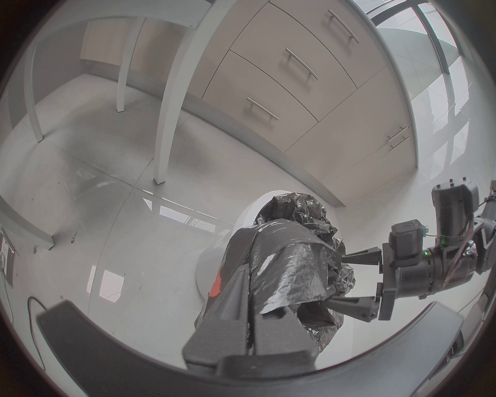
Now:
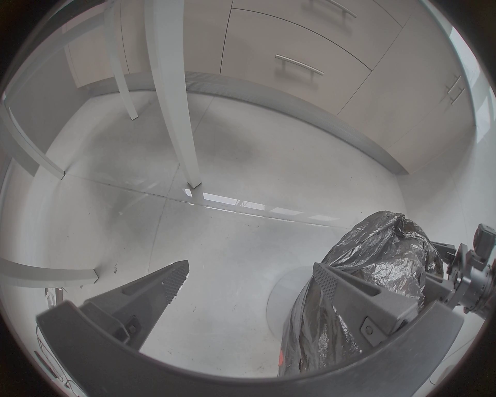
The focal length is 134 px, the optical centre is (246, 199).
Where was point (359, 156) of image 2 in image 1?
[300, 187]
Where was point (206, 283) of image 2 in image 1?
[155, 264]
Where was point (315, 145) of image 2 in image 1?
[263, 172]
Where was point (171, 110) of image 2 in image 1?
[166, 122]
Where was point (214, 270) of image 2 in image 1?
[163, 254]
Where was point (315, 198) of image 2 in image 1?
hidden
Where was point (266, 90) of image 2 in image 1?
[234, 121]
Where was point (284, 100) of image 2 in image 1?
[246, 133]
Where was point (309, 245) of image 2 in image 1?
hidden
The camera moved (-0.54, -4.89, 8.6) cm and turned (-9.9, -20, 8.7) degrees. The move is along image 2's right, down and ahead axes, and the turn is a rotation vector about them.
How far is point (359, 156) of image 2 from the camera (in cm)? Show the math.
Match in image 1: (300, 187)
Lens distortion: too large to triangulate
Estimated depth ≈ 55.2 cm
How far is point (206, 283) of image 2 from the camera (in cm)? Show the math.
Match in image 1: (155, 264)
Lens distortion: too large to triangulate
Estimated depth ≈ 23.4 cm
